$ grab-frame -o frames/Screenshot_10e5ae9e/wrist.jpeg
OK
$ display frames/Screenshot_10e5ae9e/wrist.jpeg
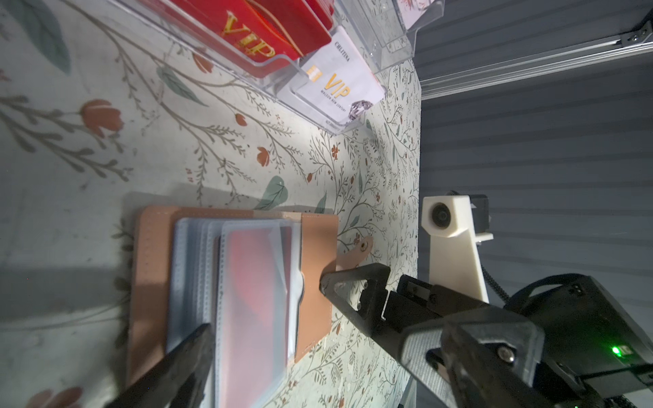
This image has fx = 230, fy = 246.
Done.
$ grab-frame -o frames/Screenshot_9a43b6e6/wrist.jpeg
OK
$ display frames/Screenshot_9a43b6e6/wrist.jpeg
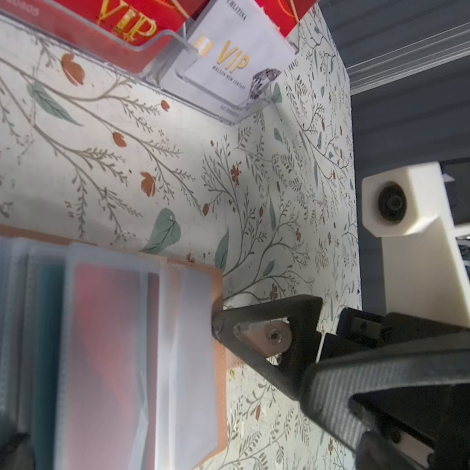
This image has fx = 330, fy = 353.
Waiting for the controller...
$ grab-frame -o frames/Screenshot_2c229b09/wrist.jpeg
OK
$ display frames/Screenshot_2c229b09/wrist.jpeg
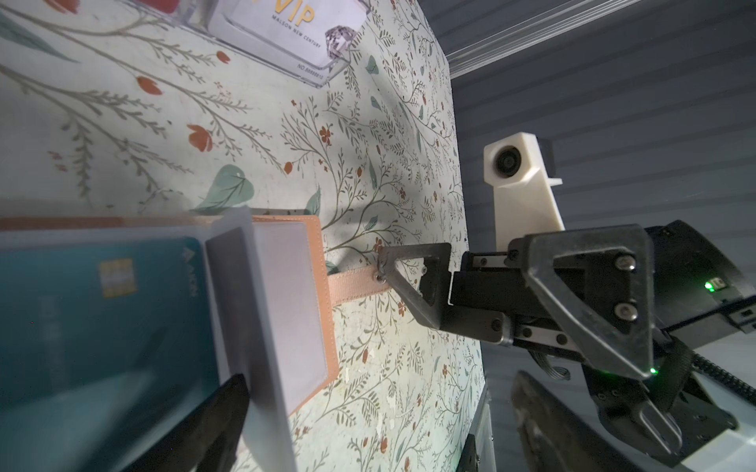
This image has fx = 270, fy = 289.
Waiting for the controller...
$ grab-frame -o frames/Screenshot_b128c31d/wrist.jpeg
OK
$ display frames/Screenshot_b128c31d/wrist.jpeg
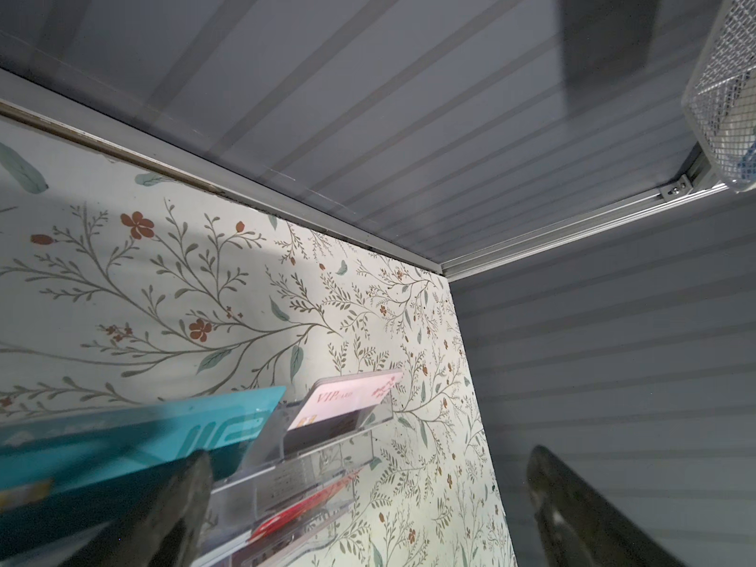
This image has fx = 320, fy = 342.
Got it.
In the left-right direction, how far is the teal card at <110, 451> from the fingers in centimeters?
7.0 cm to the left
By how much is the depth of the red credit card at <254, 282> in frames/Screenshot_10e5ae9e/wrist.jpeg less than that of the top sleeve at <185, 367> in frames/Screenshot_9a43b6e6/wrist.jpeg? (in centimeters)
4.7 cm
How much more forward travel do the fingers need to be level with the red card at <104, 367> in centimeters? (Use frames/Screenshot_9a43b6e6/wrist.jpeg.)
2.7 cm
